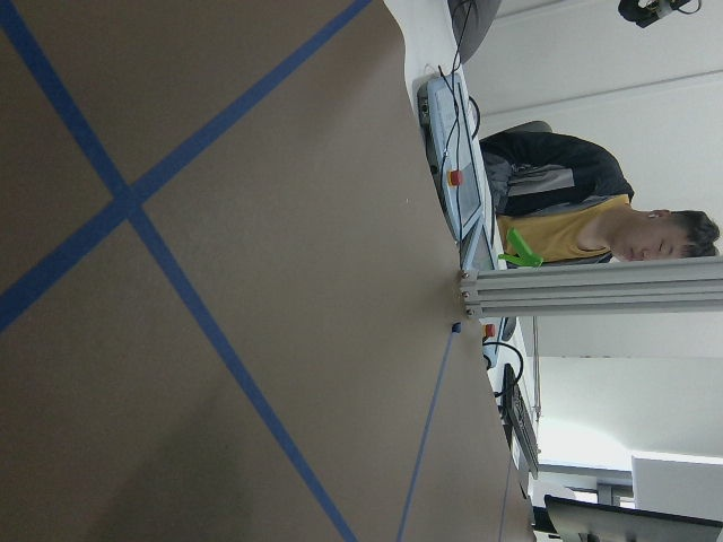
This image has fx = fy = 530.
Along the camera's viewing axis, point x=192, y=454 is 10.7 inches out.
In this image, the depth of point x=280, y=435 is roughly 13.4 inches.
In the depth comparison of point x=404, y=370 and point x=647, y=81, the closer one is point x=404, y=370.
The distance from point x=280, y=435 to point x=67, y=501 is 5.8 inches.
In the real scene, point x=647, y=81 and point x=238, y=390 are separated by 99.3 inches, point to point.
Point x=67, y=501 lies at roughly 8.2 inches from the camera.
